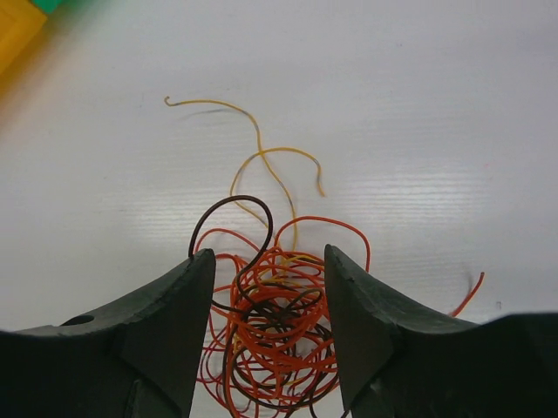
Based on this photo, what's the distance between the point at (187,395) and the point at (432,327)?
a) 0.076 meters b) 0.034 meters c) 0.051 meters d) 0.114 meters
a
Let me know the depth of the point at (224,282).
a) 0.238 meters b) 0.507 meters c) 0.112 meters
a
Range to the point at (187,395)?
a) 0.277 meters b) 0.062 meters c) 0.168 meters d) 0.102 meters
d
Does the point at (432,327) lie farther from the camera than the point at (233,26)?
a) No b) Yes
a
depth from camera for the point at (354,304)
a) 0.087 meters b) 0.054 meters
a
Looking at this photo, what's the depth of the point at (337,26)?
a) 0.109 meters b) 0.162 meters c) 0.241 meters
c
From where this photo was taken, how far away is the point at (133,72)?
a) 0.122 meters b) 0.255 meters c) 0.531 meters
b
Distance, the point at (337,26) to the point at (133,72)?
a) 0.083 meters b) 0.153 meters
b
